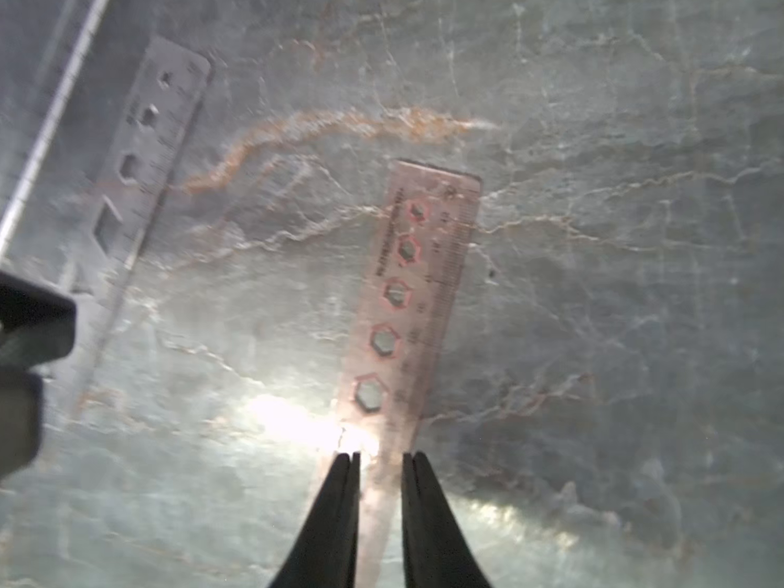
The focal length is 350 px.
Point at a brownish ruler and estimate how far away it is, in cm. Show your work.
Position in the image: (432, 203)
Endpoints: (344, 369), (428, 390)
Span in the image = √((428 - 344)² + (390 - 369)²) = 87 px
True span ≈ 3.1 cm
Distance = focal length · true span / span in the image = 350 · 3.1 / 87 = 12.5 cm
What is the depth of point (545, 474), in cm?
11.4
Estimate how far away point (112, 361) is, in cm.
15.2
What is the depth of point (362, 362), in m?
0.128
